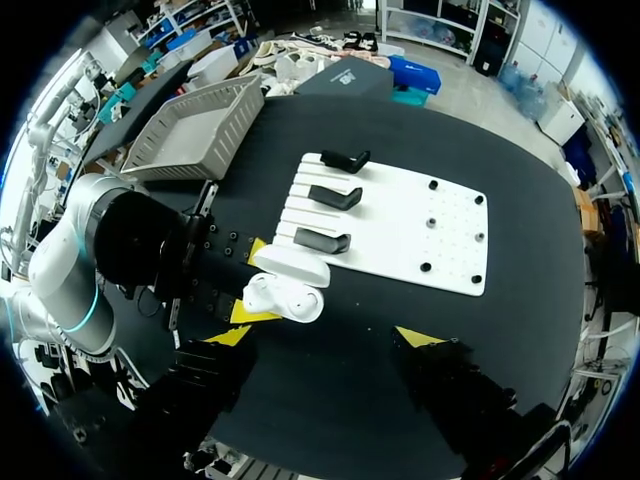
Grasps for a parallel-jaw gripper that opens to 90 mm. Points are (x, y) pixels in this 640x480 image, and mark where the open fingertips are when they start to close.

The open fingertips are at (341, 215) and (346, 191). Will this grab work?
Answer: Yes

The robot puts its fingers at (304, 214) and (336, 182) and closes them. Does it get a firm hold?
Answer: Yes

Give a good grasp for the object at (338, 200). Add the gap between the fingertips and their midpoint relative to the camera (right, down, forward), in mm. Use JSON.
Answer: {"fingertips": [[331, 216], [339, 188]], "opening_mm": 42, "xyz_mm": [15, -65, 272]}

